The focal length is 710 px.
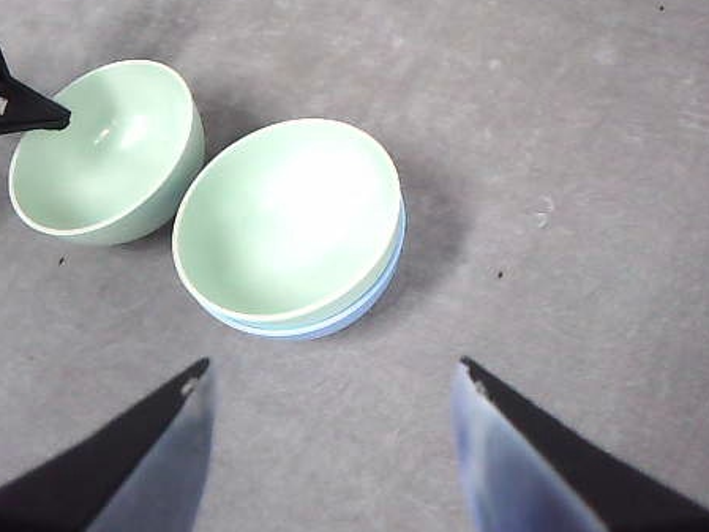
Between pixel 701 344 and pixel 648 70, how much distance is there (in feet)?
0.636

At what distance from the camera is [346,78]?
52.5 centimetres

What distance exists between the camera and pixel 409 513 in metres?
0.384

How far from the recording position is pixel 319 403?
1.376 ft

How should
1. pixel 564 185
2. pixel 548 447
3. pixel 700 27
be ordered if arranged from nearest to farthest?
pixel 548 447
pixel 564 185
pixel 700 27

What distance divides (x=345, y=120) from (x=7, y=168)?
0.867ft

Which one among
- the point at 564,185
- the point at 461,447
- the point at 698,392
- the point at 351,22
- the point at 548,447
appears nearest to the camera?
the point at 548,447

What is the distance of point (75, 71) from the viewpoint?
0.575 m

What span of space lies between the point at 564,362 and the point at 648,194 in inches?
4.74

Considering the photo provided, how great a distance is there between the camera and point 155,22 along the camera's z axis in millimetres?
586

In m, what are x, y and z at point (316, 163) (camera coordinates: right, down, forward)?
(-0.024, -0.066, 0.454)

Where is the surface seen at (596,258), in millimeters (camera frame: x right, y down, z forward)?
(143, -5, 427)

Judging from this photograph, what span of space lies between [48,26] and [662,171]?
505 millimetres

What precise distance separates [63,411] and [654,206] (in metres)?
0.383

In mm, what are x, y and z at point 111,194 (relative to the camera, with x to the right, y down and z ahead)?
(-175, -51, 506)

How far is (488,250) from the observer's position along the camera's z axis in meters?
0.443

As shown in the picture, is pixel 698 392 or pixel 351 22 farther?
pixel 351 22

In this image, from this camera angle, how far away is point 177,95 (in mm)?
491

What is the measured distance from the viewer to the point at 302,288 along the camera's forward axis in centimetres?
44.0

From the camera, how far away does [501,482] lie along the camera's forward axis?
111 millimetres

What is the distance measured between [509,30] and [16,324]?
40.2 cm

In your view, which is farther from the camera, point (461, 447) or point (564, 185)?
point (564, 185)

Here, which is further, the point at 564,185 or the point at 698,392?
the point at 564,185
